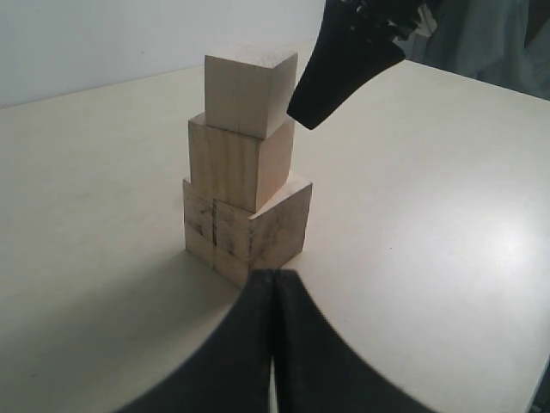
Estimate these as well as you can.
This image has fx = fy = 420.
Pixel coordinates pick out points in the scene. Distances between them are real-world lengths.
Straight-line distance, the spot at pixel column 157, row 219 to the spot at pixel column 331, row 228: 18.0 cm.
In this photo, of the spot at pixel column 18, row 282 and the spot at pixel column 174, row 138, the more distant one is the spot at pixel column 174, row 138.
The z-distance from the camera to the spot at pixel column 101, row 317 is 33.2 cm.
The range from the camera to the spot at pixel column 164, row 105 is 67.1 cm.
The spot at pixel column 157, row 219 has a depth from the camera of 43.5 cm.
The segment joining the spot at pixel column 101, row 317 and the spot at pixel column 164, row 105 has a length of 41.2 cm.
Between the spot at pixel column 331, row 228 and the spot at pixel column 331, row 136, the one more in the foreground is the spot at pixel column 331, row 228.
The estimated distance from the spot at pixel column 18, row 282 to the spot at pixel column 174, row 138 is 28.1 cm.
